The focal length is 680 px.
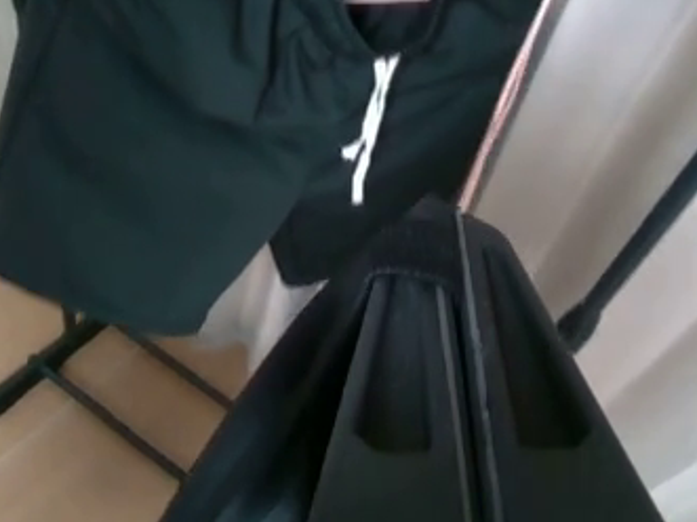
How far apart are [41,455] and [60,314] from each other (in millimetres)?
309

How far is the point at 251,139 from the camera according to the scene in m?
0.651

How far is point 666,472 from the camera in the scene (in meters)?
0.924

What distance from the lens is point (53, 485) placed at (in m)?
1.268

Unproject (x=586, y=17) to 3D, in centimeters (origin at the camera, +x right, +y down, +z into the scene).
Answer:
(22.8, -23.3, 64.6)

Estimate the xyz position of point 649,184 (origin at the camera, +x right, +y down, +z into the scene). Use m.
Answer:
(0.331, -0.084, 0.735)

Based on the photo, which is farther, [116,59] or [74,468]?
[74,468]

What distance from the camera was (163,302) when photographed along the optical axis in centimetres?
72.9

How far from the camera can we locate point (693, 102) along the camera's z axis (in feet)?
2.195

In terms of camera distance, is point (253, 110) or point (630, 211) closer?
point (253, 110)

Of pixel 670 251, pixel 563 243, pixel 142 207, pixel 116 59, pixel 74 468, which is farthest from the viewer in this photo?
pixel 74 468

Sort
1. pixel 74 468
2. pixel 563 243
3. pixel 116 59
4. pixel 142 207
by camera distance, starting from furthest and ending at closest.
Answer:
pixel 74 468 → pixel 563 243 → pixel 142 207 → pixel 116 59

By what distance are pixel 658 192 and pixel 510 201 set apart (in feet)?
0.571

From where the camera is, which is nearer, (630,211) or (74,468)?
(630,211)

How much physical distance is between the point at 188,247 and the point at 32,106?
7.83 inches

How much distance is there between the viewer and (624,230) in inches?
30.55

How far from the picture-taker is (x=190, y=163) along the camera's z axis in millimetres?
632

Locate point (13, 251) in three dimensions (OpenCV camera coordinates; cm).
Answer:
(-30.9, -0.9, 65.8)

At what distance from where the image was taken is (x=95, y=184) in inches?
24.09

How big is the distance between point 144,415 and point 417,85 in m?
0.985

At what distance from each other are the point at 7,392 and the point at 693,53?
1272mm

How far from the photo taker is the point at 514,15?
2.048 ft

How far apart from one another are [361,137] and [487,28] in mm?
154
